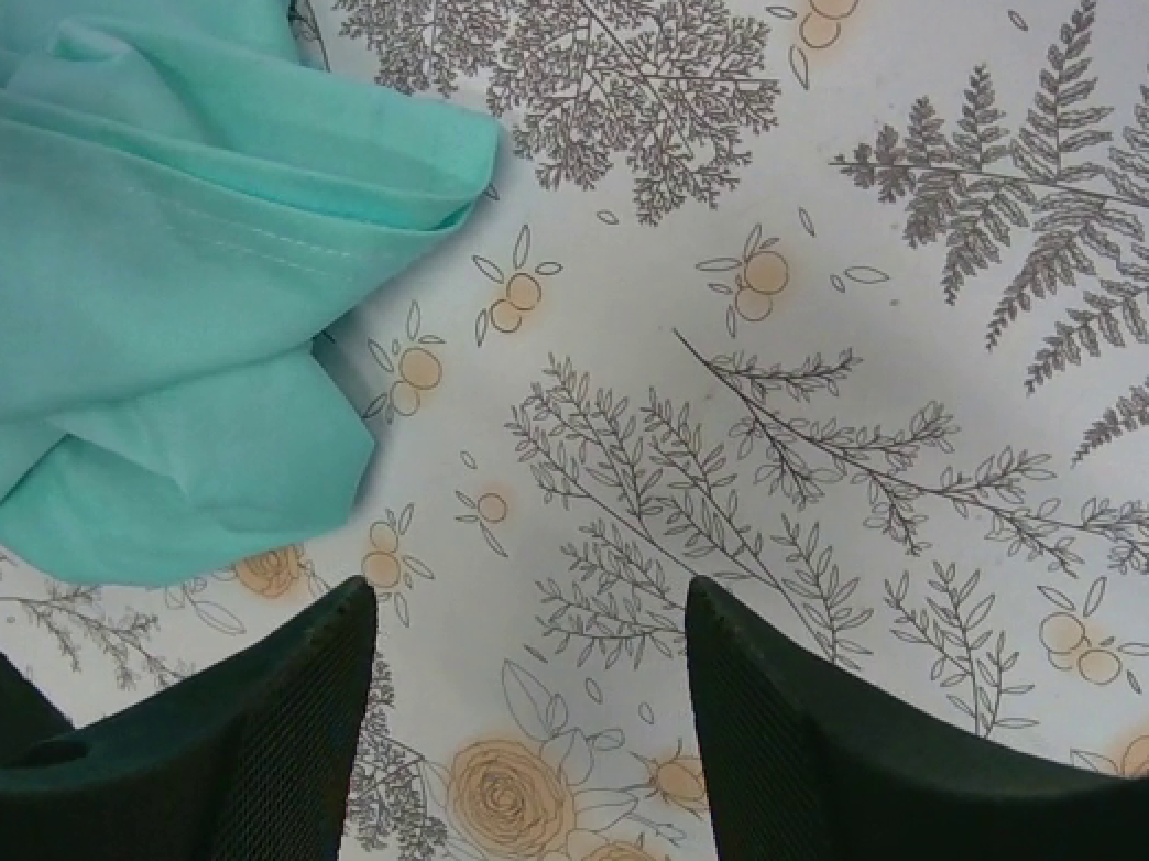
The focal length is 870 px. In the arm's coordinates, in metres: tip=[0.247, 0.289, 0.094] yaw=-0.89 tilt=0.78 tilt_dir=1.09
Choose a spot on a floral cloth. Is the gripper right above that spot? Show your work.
Floral cloth: pixel (830, 309)
Going straight down, the gripper lands at: (645, 511)
Error right in the image ≈ 0.042 m
Error up in the image ≈ 0.051 m
Image right, in the arm's axes = (cos(yaw), sin(yaw)) = (cos(-0.89), sin(-0.89)) = (0.629, -0.777)
Image up, in the arm's axes = (-sin(yaw), cos(yaw)) = (0.777, 0.629)
Move = error right * image right + error up * image up = 0.042 * (0.629, -0.777) + 0.051 * (0.777, 0.629) = (0.066, -0.001) m
New position = tip + move = (0.247, 0.289) + (0.066, -0.001) = (0.313, 0.288) m
Distance to move = sqrt(0.066^2 + (-0.001)^2) = 0.066 m
Lined up (within 0.02 m)? 0.066 >= 0.02, so no
